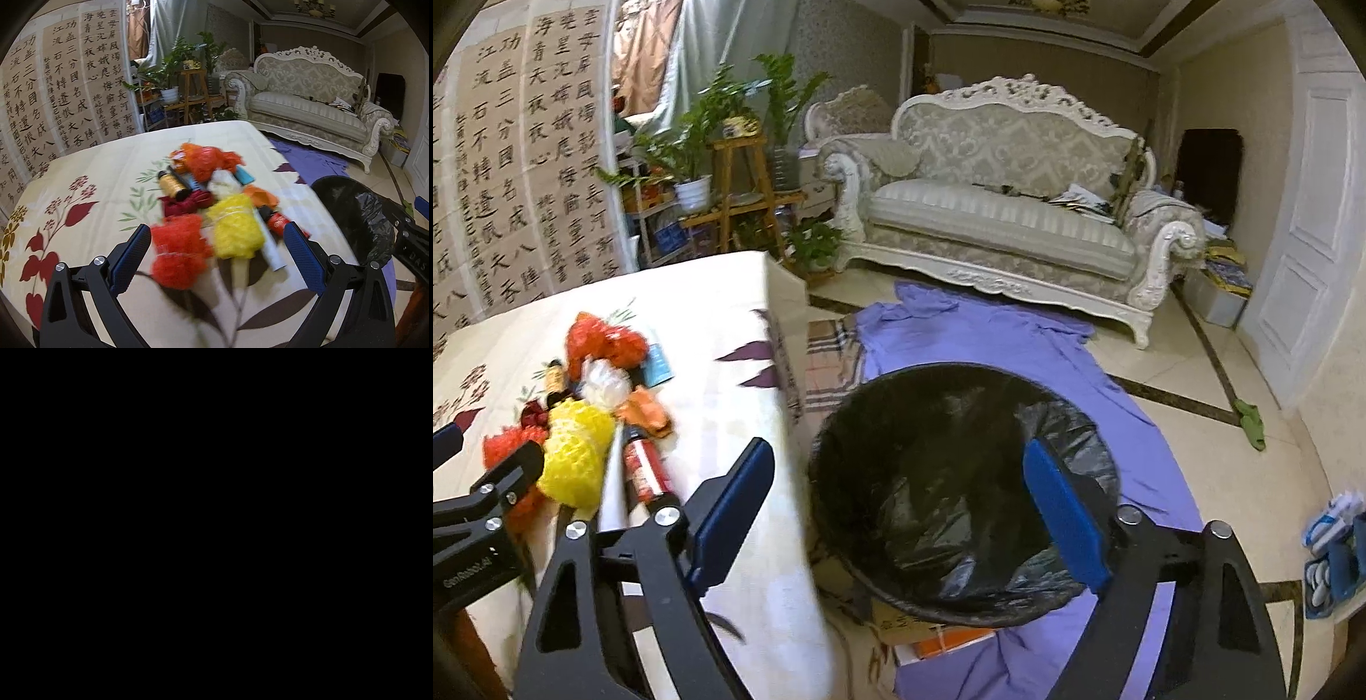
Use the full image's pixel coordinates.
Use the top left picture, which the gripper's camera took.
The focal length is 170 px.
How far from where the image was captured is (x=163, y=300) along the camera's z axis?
0.127 metres

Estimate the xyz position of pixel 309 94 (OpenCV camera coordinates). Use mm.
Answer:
(1149, -1072, 1614)

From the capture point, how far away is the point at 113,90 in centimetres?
83.9

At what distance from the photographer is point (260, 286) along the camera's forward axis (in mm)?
137

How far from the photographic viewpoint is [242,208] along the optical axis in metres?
0.164

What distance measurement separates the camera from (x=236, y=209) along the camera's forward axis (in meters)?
0.162

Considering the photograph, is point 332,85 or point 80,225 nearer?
point 80,225

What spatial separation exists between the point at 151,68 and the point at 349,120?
186.1 cm

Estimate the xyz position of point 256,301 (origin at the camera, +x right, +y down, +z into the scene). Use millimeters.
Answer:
(39, 119, 126)

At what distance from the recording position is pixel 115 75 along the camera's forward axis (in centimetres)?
79.3

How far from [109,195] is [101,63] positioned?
1045mm

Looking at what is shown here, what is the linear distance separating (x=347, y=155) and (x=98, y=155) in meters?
1.893

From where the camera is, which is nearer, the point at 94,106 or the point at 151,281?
the point at 151,281

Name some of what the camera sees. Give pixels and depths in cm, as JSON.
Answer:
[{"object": "bench", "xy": [308, 108], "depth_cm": 128.7}]

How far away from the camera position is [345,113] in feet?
3.768

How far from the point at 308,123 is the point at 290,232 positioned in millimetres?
1603

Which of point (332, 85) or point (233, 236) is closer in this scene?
point (233, 236)

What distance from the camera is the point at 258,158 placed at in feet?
1.013
